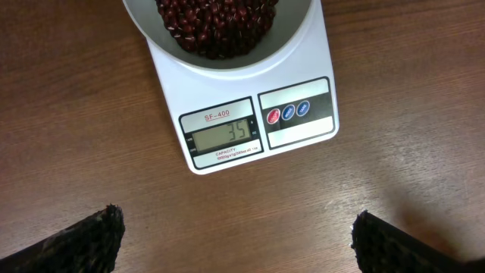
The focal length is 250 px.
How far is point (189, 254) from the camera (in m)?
0.267
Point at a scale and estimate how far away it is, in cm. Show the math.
Position in the image: (253, 112)
Opposite edges: (162, 87), (329, 58)
Apparent span = √((329 - 162)² + (87 - 58)²) = 169 px
True span ≈ 15.1 cm
Distance from the camera = focal length × true span / apparent span = 250 × 15.1 / 169 = 22.3 cm
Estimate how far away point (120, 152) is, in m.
0.240
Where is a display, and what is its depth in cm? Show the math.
Position in the image: (229, 133)
Opposite edges: (194, 143), (248, 128)
Apparent span = √((248 - 194)² + (143 - 128)²) = 56 px
True span ≈ 5.2 cm
Distance from the camera = focal length × true span / apparent span = 250 × 5.2 / 56 = 23.2 cm
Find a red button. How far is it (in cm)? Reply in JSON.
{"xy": [273, 116], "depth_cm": 23.0}
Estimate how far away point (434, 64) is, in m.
0.258
